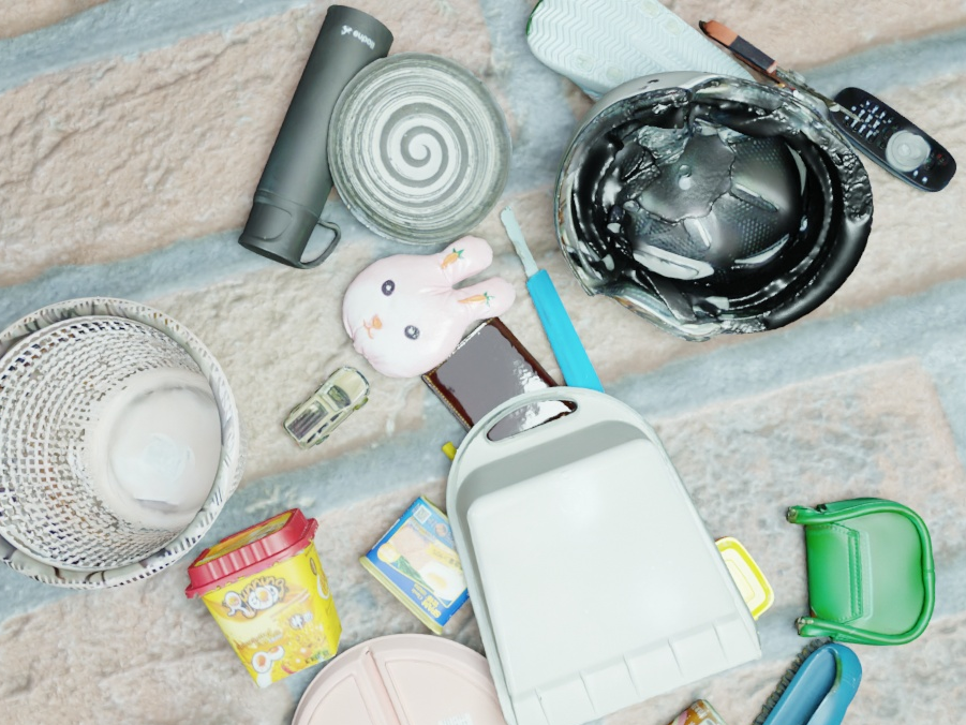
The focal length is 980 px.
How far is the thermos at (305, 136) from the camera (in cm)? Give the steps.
Opposite edges: (366, 13), (281, 263)
Physical size across the view ≈ 25.4 cm
Apparent size = √((366 - 281)² + (263 - 13)²) = 264 px
Distance from the camera = focal length × physical size / apparent size = 980 × 25.4 / 264 = 94.3 cm
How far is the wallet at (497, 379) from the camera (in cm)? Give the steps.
Opposite edges: (476, 327), (557, 417)
Physical size across the view ≈ 11.6 cm
Apparent size = √((557 - 476)² + (417 - 327)²) = 121 px
Distance from the camera = focal length × physical size / apparent size = 980 × 11.6 / 121 = 94.0 cm
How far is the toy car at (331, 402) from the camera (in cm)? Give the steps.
Opposite edges: (293, 438), (364, 375)
Physical size across the view ≈ 9.0 cm
Apparent size = √((364 - 293)² + (438 - 375)²) = 95 px
Distance from the camera = focal length × physical size / apparent size = 980 × 9.0 / 95 = 92.8 cm
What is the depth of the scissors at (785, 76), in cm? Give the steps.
Opposite edges: (704, 20), (855, 121)
Physical size across the view ≈ 16.1 cm
Apparent size = √((855 - 704)² + (121 - 20)²) = 182 px
Distance from the camera = focal length × physical size / apparent size = 980 × 16.1 / 182 = 86.7 cm
